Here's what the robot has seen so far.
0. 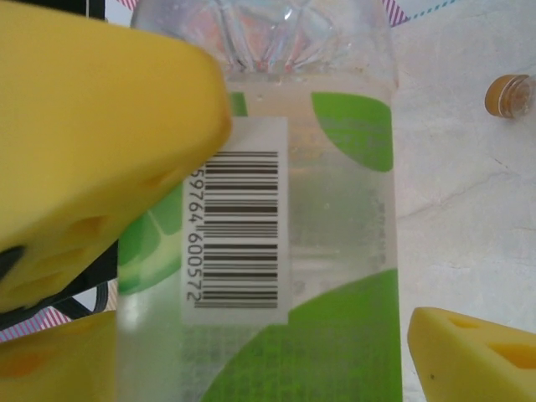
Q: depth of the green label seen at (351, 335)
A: 62 millimetres.
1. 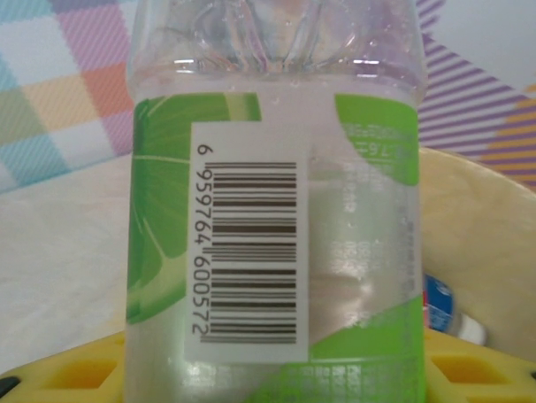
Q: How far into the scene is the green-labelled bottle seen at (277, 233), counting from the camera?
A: 54 millimetres.
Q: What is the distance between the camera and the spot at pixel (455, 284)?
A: 304 millimetres.
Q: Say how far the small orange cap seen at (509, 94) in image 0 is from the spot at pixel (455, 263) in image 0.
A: 170 millimetres.
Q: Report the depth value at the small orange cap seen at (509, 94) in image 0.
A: 311 millimetres.
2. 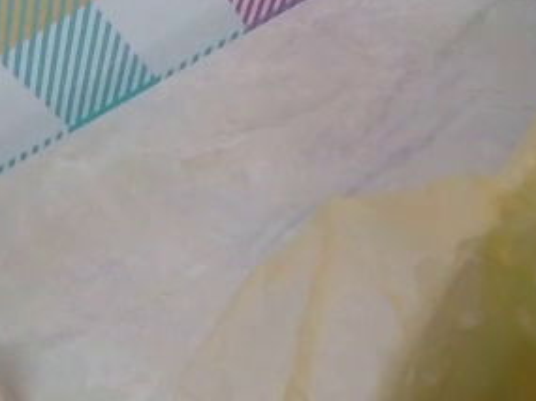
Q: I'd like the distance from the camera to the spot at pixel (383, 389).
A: 108 millimetres.
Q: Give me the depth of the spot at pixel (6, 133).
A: 651 millimetres.
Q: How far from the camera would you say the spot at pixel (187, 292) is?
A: 511 millimetres.
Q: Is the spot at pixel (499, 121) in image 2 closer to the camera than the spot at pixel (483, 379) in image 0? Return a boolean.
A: False
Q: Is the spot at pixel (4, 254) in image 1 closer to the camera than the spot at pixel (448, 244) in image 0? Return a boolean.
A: False
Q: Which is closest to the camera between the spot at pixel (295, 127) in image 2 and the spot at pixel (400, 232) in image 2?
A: The spot at pixel (400, 232) in image 2.
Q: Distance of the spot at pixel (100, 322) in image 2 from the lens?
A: 529 millimetres.
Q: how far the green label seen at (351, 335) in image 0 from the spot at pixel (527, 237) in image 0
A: 305 millimetres.
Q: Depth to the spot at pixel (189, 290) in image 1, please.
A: 53 millimetres.
